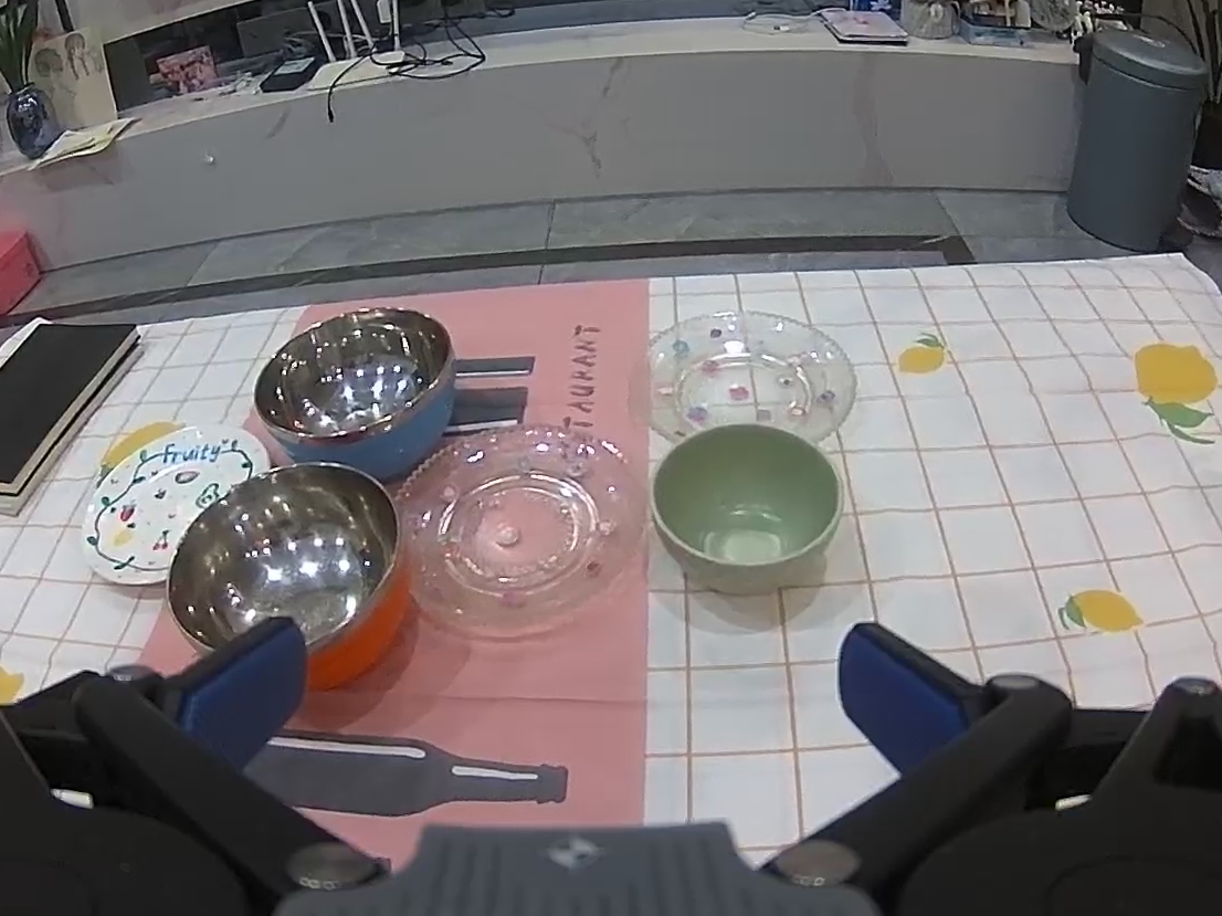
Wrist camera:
Were the photo reflected across its vertical midline, where would the grey bin near (1141, 97) end up, right or left? -> left
To centre the blue steel bowl near (356, 391) in the frame, would a left or right pan of the camera help? -> left
